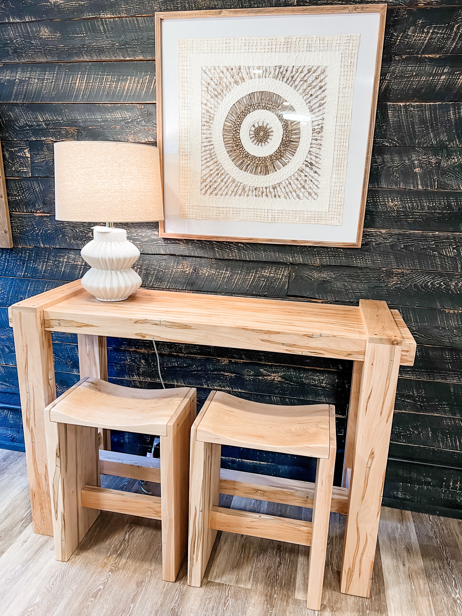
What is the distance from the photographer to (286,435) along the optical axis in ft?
4.62

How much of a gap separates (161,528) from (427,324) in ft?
4.40

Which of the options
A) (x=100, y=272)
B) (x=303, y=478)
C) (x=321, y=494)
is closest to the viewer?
(x=321, y=494)

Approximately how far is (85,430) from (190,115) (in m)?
1.28

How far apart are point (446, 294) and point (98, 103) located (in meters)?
1.59

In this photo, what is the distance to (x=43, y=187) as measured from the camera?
1.97m

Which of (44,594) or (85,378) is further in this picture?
(85,378)

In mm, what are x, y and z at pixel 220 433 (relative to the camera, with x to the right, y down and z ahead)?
(-32, 392, 1393)

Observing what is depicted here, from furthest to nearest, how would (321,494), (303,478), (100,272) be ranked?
(303,478), (100,272), (321,494)

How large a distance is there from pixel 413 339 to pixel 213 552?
1.08m

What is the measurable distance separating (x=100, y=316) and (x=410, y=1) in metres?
1.50

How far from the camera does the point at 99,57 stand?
5.84 feet

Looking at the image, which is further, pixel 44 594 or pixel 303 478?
pixel 303 478

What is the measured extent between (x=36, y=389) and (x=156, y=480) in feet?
1.97

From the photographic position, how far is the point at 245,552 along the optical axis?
168 centimetres

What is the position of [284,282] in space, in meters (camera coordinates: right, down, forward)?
(0.22, -0.11, 1.84)

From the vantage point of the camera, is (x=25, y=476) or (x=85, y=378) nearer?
(x=85, y=378)

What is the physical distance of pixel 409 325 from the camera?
1775mm

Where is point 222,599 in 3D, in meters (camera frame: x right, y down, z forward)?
(-0.03, 0.96, 1.47)

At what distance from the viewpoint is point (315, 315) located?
160cm

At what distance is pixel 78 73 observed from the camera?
181cm

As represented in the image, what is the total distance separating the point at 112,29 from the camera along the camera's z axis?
1.74 metres

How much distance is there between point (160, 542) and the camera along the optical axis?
1.71 m
